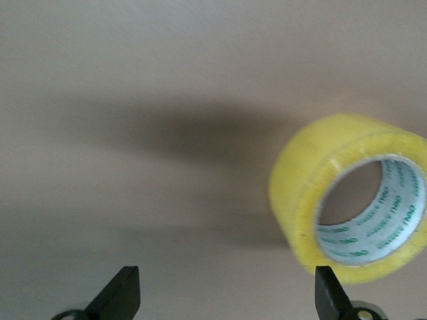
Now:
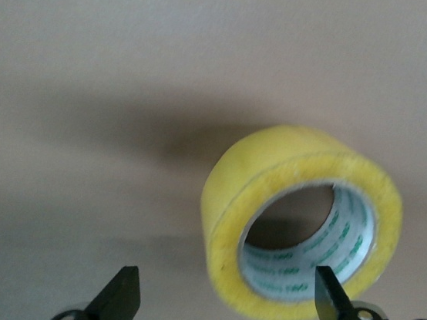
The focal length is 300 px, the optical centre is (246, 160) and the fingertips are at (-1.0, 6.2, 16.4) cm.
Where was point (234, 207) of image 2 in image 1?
[312, 183]
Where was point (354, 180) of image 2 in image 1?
[410, 153]
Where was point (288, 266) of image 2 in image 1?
[346, 237]
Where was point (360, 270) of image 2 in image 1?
[414, 235]
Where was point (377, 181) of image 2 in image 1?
out of view
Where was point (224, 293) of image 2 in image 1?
[302, 257]
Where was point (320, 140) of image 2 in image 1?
[375, 122]
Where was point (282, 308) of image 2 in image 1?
[349, 270]
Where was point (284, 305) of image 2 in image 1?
[351, 268]
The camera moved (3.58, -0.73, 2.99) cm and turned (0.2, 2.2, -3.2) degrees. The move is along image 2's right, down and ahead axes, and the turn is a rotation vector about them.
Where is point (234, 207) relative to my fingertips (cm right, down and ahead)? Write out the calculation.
Match in image 1: (312, 183)
Lens distortion: small
Without the rotation = (312, 183) rotated by (-0.2, -2.2, 3.2) degrees = (299, 187)
Parallax in x = 299 − 234 = 65 px
Pixels from centre = 299 − 246 = 53 px
Depth = (focal length × move right − pixels from centre × move ahead) / parallax = (300 × 3.58 − 53 × 2.99) / 65 = (1074 − 158.47) / 65 = 915.53 / 65 = 14.1 cm
Right of the camera = (x − centre x) × depth / focal length = (234 − 246) × 14.1 / 300 = -0.6 cm
Down from the camera = (y − centre y) × depth / focal length = (207 − 160) × 14.1 / 300 = 2.2 cm
Offset = (right, down, depth) − fingertips = (-0.6, 2.2, 14.1) − (-1.0, 6.2, 16.4) = (0.4, -4.0, -2.3) cm
If I closed now, would that point be between the fingertips? no
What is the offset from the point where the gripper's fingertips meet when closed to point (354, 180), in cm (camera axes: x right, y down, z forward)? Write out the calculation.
Match in image 1: (410, 153)
Lens distortion: small
Without the rotation = (410, 153) rotated by (-0.2, -2.2, 3.2) degrees = (395, 163)
Parallax in x = 395 − 354 = 41 px
Pixels from centre = 395 − 246 = 149 px
Depth = (focal length × move right − pixels from centre × move ahead) / parallax = (300 × 3.58 − 149 × 2.99) / 41 = (1074 − 445.51) / 41 = 628.49 / 41 = 15.3 cm
Right of the camera = (x − centre x) × depth / focal length = (354 − 246) × 15.3 / 300 = 5.5 cm
Down from the camera = (y − centre y) × depth / focal length = (180 − 160) × 15.3 / 300 = 1.0 cm
Offset = (right, down, depth) − fingertips = (5.5, 1.0, 15.3) − (-1.0, 6.2, 16.4) = (6.5, -5.2, -1.1) cm
If I closed now, would that point be between the fingertips? no
